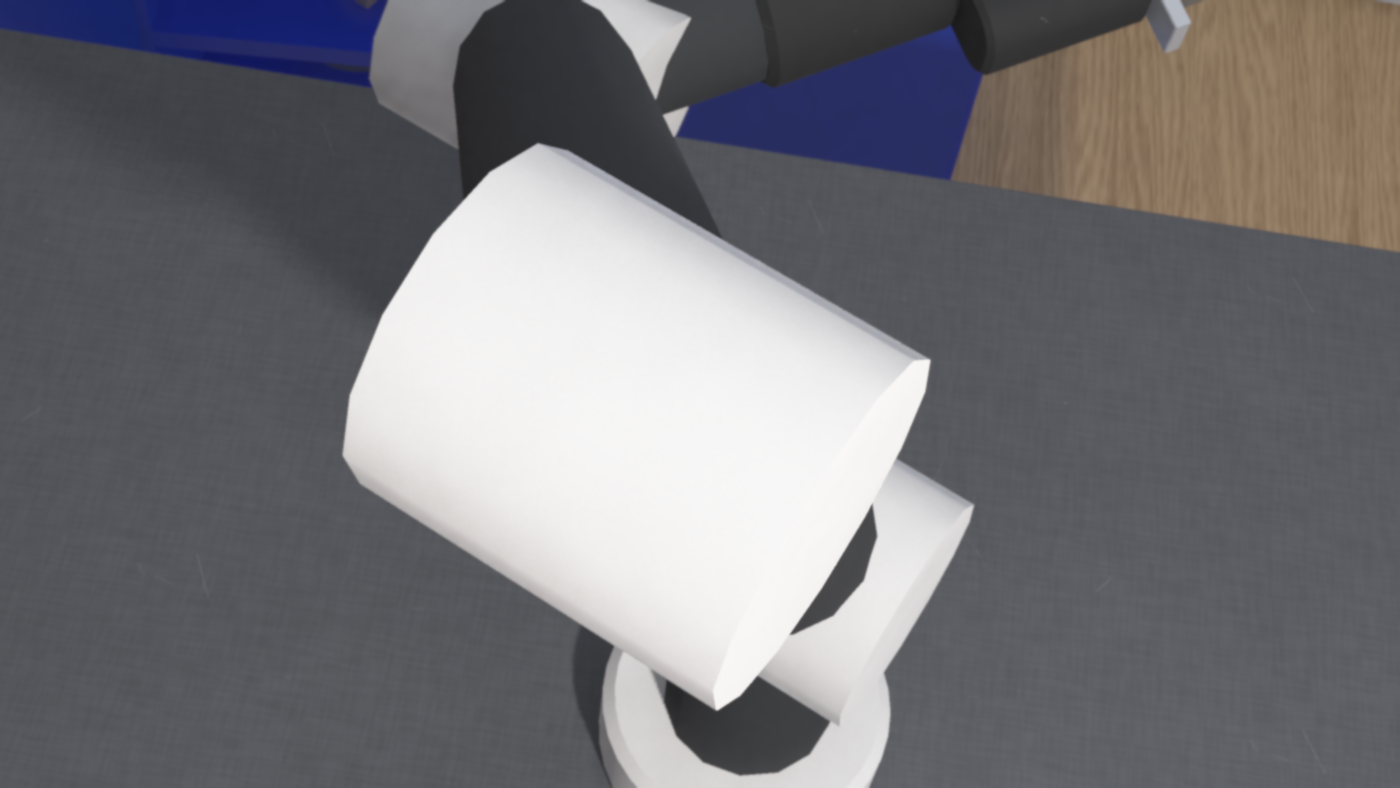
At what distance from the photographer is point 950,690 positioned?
78.0 centimetres

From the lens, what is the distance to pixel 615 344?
371 mm

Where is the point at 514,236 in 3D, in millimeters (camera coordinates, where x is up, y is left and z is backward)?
(28, 33, -381)

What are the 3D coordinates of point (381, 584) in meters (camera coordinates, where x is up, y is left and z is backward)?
(-0.070, 0.117, -0.782)

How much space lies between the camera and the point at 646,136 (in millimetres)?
513

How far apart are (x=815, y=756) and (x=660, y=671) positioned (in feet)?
1.119

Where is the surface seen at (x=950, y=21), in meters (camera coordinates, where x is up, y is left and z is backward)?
(0.126, -0.085, -0.717)

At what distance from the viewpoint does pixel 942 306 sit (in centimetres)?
87.0

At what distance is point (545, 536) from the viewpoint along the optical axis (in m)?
0.378

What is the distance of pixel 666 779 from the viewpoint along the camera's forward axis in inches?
28.16

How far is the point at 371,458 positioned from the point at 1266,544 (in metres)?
0.517

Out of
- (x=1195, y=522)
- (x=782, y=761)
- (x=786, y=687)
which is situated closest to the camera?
(x=786, y=687)

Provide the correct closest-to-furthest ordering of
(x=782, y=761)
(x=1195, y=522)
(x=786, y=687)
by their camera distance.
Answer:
(x=786, y=687), (x=782, y=761), (x=1195, y=522)

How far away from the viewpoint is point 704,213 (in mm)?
479

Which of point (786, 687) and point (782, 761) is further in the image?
point (782, 761)

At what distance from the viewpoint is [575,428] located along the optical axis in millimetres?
369

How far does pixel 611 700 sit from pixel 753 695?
8.2 centimetres

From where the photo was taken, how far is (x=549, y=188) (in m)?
0.390

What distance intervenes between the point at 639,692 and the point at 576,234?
373 millimetres

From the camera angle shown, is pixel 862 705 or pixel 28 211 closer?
pixel 862 705

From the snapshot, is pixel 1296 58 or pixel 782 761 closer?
pixel 782 761

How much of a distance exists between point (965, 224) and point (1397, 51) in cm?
122.5

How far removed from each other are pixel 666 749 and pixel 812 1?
25.5cm
